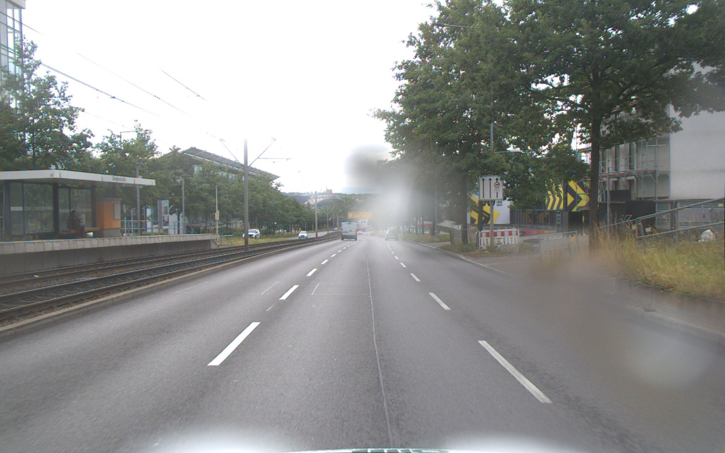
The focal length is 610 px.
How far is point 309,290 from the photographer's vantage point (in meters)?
14.2

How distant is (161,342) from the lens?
25.8ft

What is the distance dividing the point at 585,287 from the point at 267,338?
8.81 m

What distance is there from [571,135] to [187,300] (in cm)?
1369

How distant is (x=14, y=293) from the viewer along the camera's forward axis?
598 inches

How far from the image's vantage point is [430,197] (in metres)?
65.1

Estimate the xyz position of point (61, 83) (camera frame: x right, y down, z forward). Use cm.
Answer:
(-2398, -1038, 4762)

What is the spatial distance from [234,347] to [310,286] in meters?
7.51

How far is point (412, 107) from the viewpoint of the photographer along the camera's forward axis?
36.3 m

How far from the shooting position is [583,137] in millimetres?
16856

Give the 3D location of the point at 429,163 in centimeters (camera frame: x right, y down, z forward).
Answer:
(335, -310, 3349)

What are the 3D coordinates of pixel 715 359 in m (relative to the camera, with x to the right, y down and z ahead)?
(4.07, 1.54, 7.16)

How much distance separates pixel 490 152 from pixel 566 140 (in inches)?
439

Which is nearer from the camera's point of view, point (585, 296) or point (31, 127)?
point (585, 296)

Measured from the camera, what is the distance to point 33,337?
8.04m

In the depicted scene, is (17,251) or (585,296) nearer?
(585,296)

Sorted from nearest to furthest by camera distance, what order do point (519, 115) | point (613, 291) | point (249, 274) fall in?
point (613, 291) < point (249, 274) < point (519, 115)

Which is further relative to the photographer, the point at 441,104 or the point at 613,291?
the point at 441,104

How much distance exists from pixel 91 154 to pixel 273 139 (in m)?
25.1

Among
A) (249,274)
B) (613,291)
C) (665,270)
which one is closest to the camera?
(665,270)

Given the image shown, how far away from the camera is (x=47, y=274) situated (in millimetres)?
21445

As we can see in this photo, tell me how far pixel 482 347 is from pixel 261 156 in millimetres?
35375

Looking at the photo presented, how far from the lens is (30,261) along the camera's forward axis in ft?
74.9
